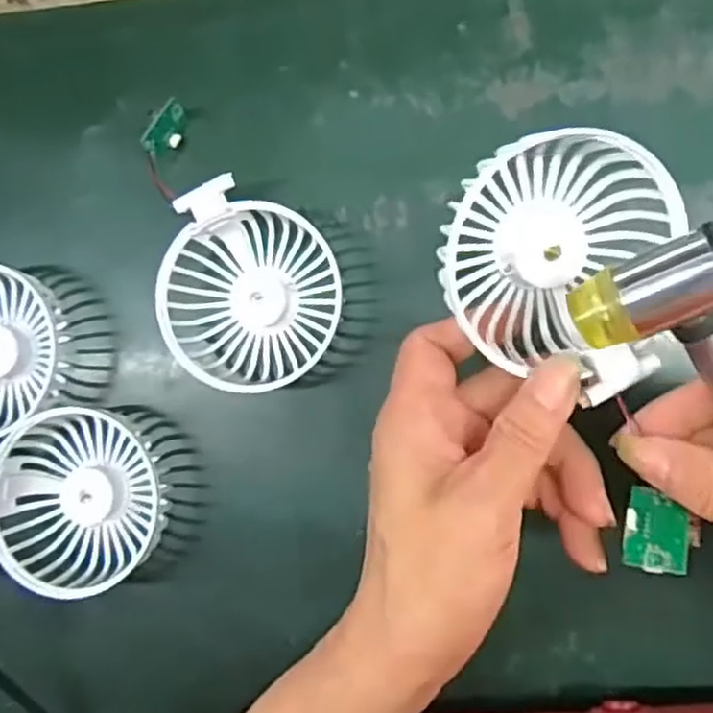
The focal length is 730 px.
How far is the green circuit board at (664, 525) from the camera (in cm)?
25.1
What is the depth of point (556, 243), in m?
0.254
